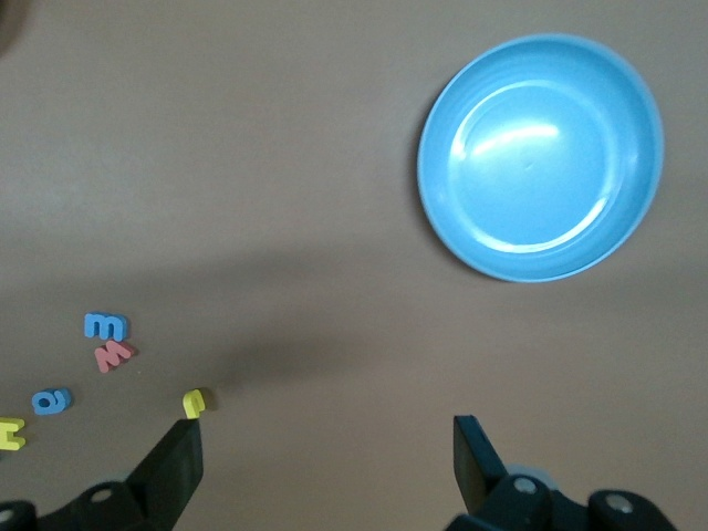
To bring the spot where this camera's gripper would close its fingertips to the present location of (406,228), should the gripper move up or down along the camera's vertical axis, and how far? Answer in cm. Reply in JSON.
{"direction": "up", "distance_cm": 9.5}

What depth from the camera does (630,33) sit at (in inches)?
13.89

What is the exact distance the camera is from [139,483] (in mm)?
113

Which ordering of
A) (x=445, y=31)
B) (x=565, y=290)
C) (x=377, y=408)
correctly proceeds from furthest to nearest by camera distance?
(x=377, y=408) → (x=565, y=290) → (x=445, y=31)

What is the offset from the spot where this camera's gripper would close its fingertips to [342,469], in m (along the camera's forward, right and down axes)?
(0.264, -0.003, 0.143)

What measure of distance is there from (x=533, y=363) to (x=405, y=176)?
21.3 centimetres

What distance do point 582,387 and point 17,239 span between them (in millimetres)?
552

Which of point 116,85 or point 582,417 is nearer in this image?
point 116,85

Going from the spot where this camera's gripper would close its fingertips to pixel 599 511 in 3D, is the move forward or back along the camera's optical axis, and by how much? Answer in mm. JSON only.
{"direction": "back", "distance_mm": 71}

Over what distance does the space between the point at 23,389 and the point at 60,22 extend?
34.6 cm

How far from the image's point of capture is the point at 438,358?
0.41 metres

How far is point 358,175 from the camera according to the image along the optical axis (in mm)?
378

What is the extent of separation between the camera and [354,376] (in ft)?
1.35

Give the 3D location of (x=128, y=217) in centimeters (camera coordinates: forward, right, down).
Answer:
(39.0, -20.9, -4.6)

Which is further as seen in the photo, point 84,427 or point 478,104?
point 84,427

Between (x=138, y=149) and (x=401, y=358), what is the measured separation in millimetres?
306

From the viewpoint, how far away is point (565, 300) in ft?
1.28

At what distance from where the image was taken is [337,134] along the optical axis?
0.37 m

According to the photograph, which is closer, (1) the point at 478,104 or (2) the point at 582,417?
(1) the point at 478,104

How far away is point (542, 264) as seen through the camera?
14.63 inches

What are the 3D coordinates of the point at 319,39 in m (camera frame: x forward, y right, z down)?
(0.360, -0.032, -0.193)

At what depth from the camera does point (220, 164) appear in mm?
380

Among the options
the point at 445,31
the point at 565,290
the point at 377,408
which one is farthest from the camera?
the point at 377,408

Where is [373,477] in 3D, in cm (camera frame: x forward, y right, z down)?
(42.8, 1.7, 21.1)

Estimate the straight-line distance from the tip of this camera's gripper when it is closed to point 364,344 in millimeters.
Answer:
242

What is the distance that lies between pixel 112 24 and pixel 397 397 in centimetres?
41.9

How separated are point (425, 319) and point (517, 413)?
13.1cm
